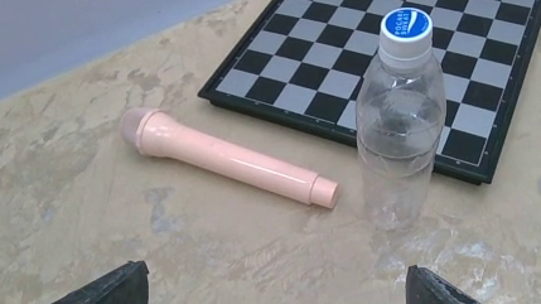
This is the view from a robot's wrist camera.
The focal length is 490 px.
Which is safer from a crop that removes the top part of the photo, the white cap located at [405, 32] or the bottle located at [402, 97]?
The bottle
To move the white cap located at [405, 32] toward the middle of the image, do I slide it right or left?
Left
